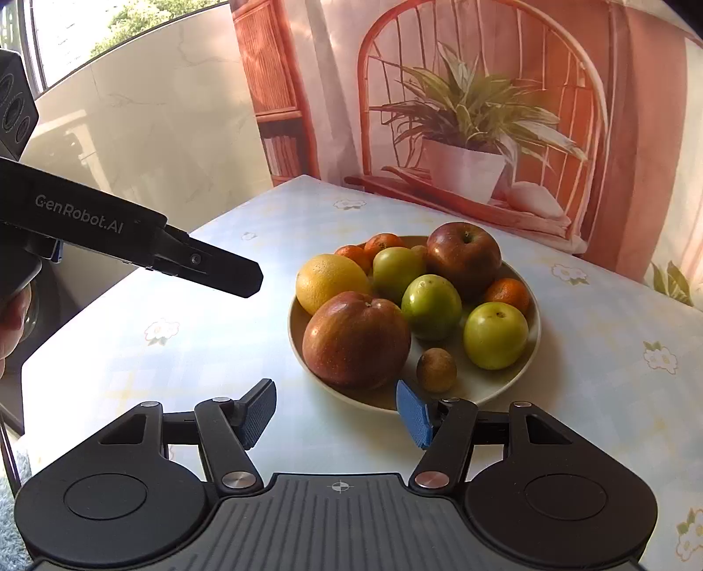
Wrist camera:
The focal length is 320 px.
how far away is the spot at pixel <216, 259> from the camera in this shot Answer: Approximately 13.5 centimeters.
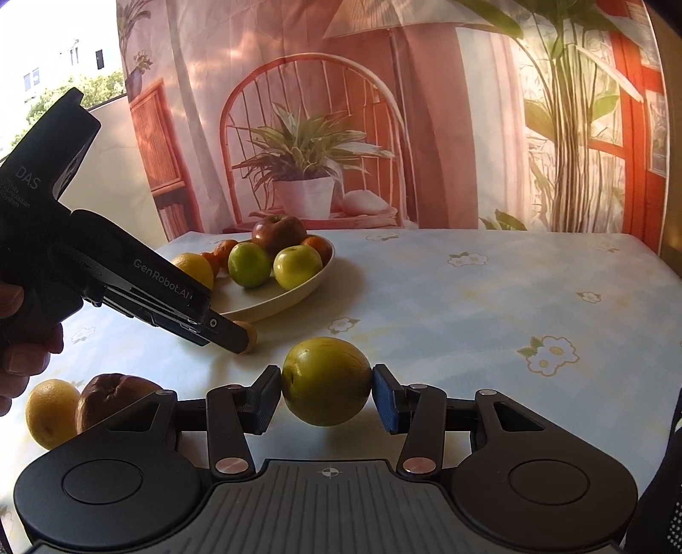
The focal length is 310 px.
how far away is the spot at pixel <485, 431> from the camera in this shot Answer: Approximately 6.5 centimeters.
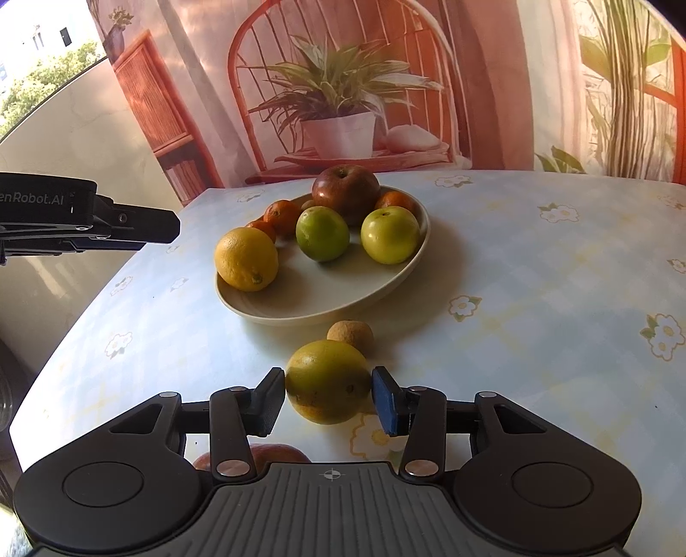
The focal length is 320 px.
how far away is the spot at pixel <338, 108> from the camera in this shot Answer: Approximately 46.7 centimeters.
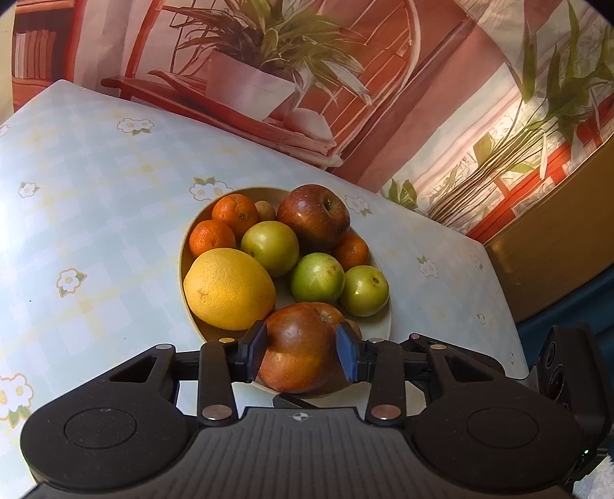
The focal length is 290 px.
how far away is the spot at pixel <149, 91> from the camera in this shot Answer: Approximately 36.6 centimeters.
